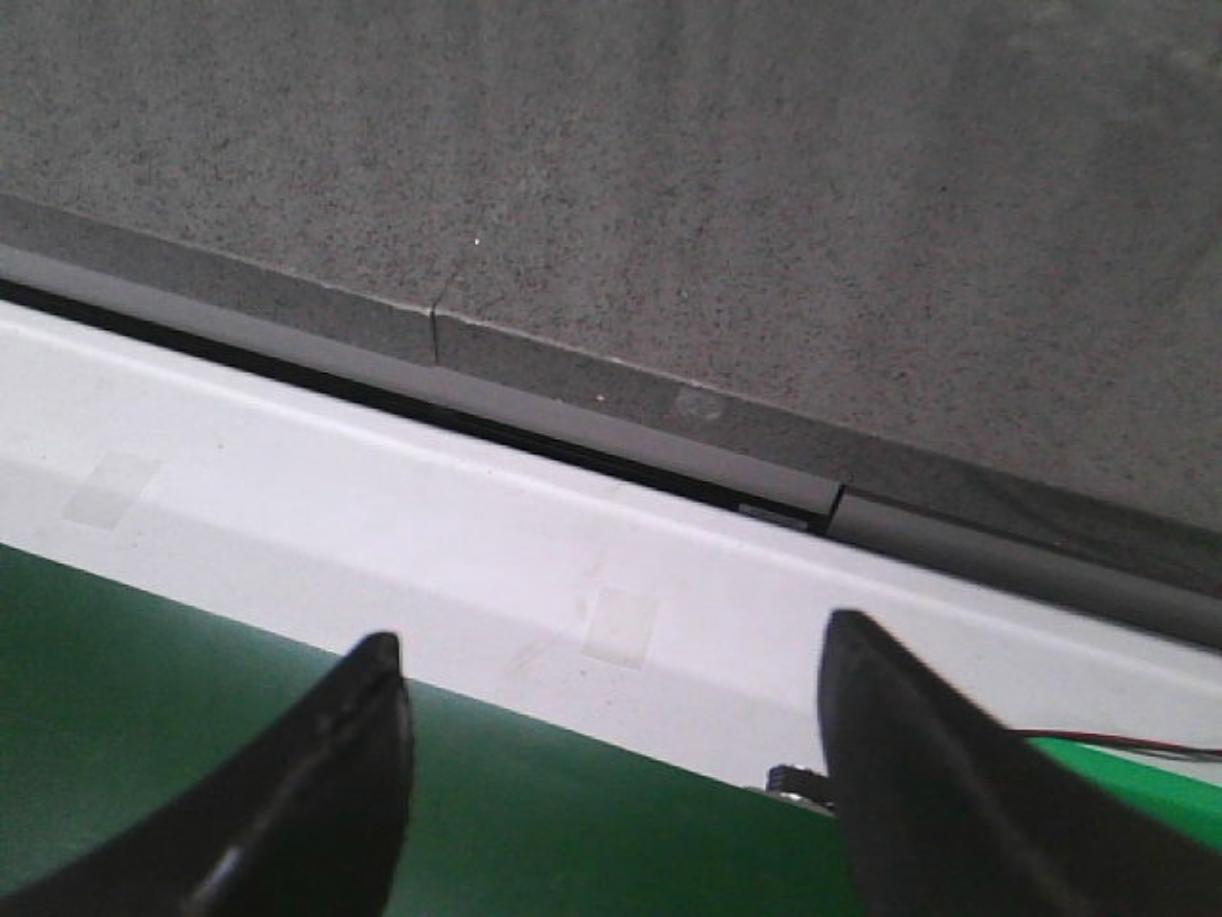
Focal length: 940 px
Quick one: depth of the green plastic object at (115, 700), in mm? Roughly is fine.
355 mm
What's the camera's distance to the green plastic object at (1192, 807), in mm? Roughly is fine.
394 mm
